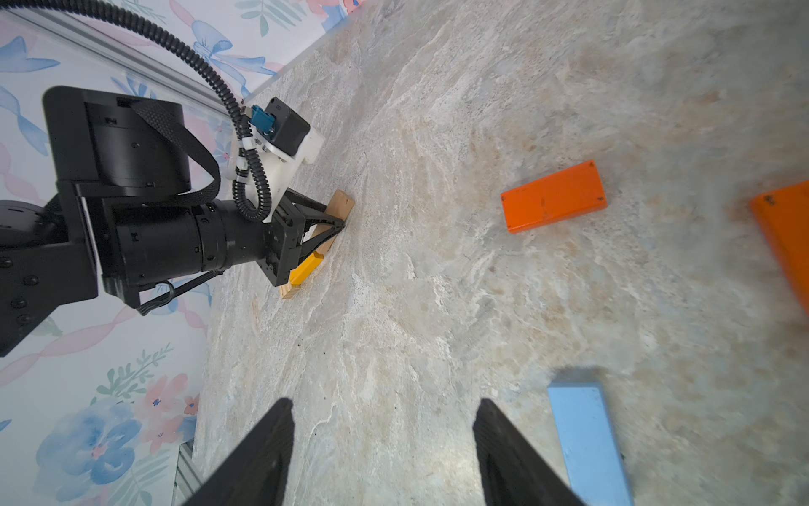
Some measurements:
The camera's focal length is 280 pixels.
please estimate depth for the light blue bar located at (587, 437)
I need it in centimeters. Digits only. 16.8
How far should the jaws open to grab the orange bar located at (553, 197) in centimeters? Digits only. 3.2
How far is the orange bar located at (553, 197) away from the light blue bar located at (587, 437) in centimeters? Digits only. 14.2
